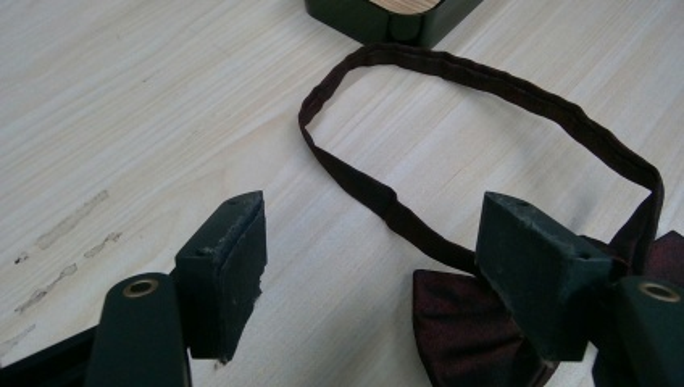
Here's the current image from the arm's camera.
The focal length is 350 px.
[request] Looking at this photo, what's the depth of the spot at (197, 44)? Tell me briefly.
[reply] The spot at (197, 44) sits 226 millimetres from the camera.
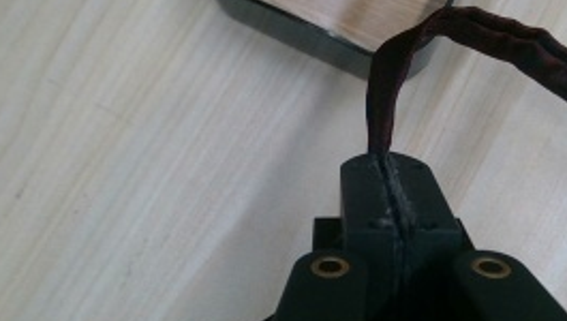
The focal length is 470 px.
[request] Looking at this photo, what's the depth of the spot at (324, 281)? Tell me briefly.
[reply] The spot at (324, 281) sits 71 millimetres from the camera.
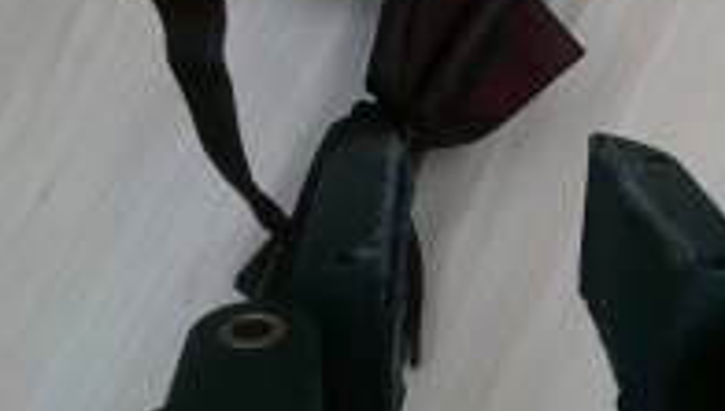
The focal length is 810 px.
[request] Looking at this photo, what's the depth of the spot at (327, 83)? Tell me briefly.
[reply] The spot at (327, 83) sits 257 millimetres from the camera.
